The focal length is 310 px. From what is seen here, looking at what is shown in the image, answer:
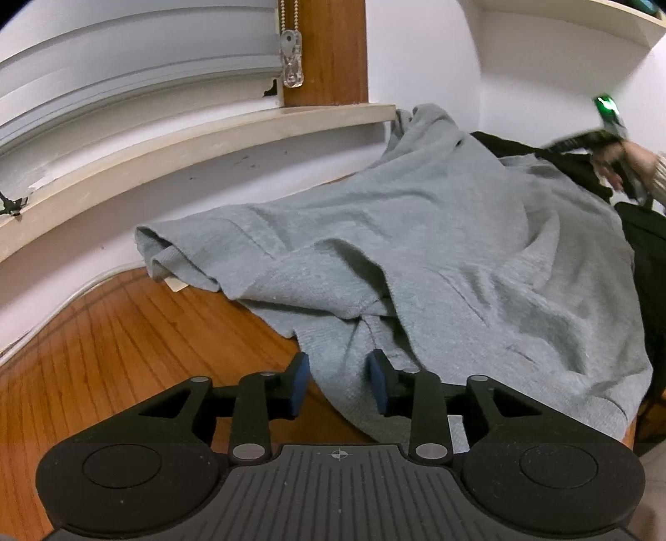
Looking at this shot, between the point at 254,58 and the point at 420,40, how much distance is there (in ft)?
1.168

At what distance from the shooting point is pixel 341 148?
43.0cm

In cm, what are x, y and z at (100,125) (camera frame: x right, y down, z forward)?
(-27.1, -17.9, 24.2)

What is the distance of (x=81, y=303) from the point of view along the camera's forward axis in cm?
22.2

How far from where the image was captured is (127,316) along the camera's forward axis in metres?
0.208

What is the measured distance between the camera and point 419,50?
47.7 cm

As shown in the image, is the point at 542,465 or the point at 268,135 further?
the point at 268,135

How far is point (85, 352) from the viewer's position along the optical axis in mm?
175

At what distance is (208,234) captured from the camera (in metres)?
0.236

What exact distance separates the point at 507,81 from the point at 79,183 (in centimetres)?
97.2

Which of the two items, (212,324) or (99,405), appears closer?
(99,405)

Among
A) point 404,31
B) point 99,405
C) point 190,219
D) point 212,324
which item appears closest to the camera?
point 99,405

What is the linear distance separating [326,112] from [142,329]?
0.306 metres

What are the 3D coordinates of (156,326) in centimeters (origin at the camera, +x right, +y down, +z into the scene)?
(-13.3, 3.2, 19.9)

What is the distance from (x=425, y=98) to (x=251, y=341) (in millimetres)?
596

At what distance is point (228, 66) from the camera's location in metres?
0.310

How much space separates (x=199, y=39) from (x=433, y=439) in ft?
1.426

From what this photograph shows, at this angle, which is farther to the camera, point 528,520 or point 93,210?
point 93,210

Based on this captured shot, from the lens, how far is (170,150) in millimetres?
227

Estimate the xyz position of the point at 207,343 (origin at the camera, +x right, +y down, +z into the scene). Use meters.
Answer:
(-0.085, 0.038, 0.187)

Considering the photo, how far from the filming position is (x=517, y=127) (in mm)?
718

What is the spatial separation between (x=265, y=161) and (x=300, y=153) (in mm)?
54

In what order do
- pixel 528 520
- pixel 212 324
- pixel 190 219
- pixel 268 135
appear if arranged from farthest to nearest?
pixel 268 135
pixel 190 219
pixel 212 324
pixel 528 520
